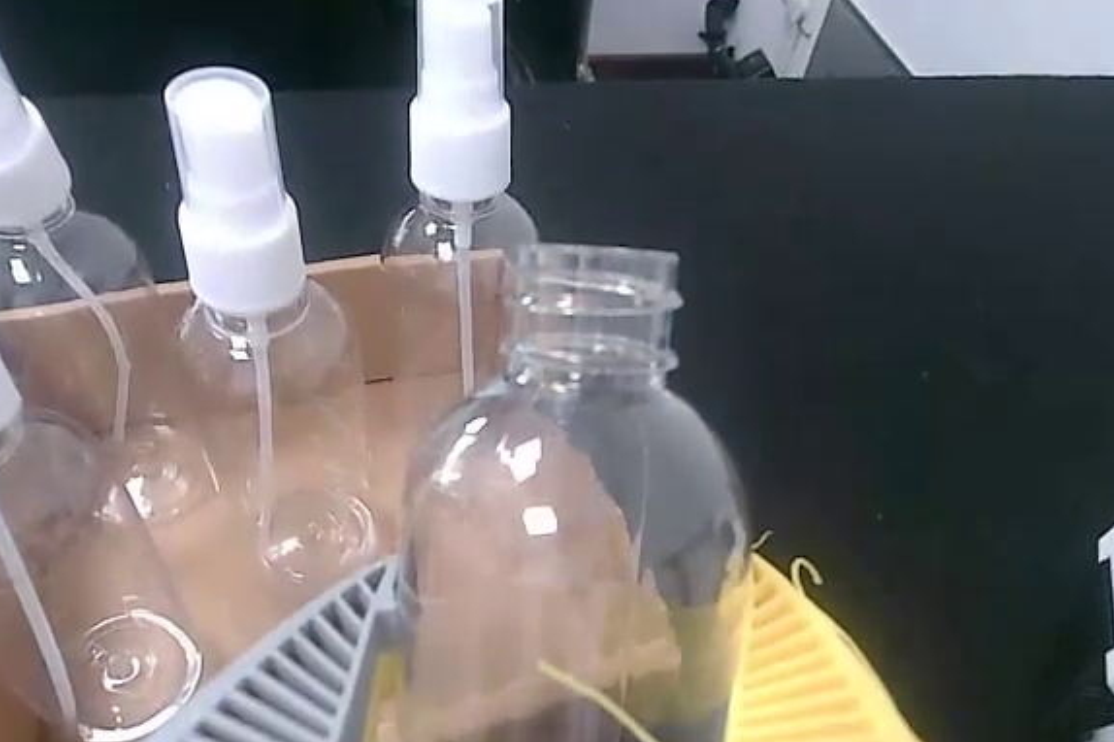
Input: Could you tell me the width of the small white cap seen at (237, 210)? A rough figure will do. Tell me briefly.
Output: Roughly 18 millimetres.
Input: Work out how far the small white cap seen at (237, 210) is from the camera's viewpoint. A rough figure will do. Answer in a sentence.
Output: That's 161 millimetres.
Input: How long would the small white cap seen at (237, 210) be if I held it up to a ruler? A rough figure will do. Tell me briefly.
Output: Probably 45 millimetres.
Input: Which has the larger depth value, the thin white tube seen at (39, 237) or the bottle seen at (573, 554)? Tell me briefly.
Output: The thin white tube, I'd say.
